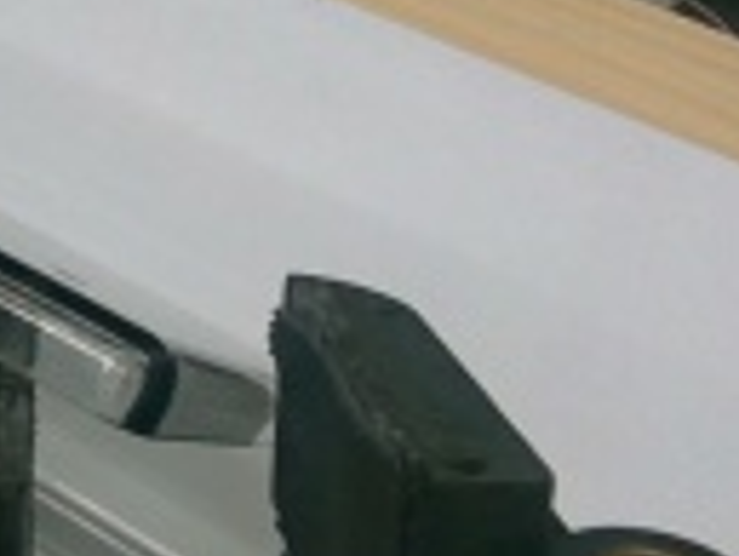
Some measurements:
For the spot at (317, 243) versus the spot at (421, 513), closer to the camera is the spot at (421, 513).
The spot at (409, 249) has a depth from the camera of 30.0 cm.
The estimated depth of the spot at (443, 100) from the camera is 34.4 cm.
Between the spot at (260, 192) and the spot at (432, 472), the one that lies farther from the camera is the spot at (260, 192).
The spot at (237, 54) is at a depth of 34.0 cm.
